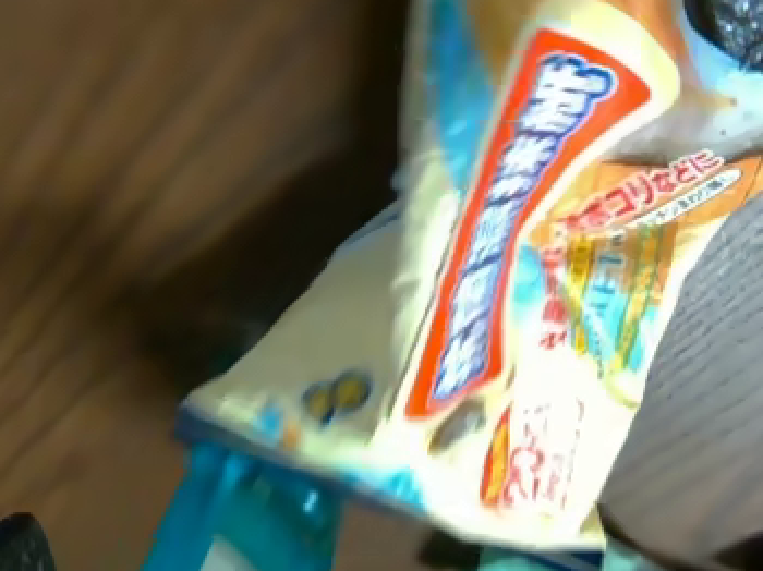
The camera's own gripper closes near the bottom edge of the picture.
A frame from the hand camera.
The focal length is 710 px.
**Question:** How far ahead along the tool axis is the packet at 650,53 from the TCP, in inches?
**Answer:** The packet at 650,53 is 2.2 in ahead.

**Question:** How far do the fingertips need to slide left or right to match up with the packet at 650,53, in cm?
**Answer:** That's 4.4 cm right.

